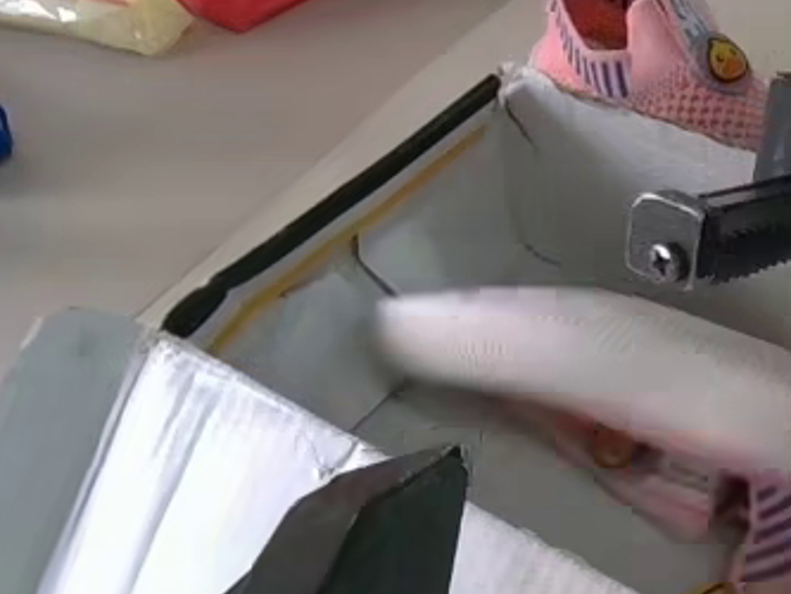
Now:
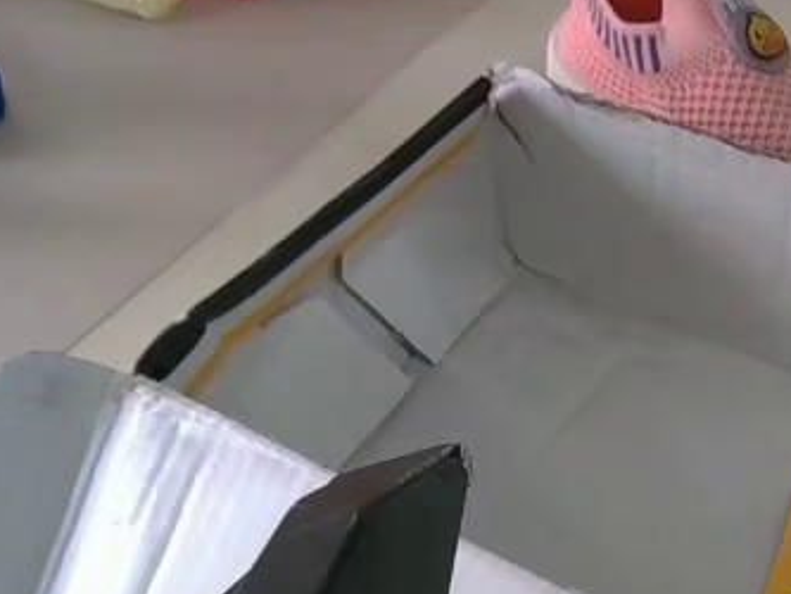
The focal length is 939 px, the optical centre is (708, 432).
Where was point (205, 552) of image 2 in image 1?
[211, 489]
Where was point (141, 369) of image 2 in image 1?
[166, 326]
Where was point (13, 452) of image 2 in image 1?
[52, 397]
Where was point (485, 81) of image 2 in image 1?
[495, 79]
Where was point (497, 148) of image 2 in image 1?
[505, 140]
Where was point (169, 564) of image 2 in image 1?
[181, 499]
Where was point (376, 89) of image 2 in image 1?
[408, 84]
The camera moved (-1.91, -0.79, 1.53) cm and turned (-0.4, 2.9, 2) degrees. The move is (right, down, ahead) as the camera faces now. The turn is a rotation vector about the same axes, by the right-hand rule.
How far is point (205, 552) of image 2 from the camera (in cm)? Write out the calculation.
Same point in image 1: (211, 489)
Lens distortion: small
Corrected for the turn = (211, 489) rotated by (0.4, -2.9, -2) degrees = (151, 503)
Disparity in x = 151 − 205 = -54 px
Pixels from centre = 151 − 708 = -557 px
Depth = (focal length × move right − pixels from centre × move ahead) / disparity = (939 × (-1.91) − (-557) × 1.53) / (-54) = (-1793.49 − (-852.21)) / (-54) = -941.28 / (-54) = 17.4 cm
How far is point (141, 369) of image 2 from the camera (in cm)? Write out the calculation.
Same point in image 1: (166, 326)
Lens distortion: too large to triangulate
Estimated depth ≈ 19.9 cm
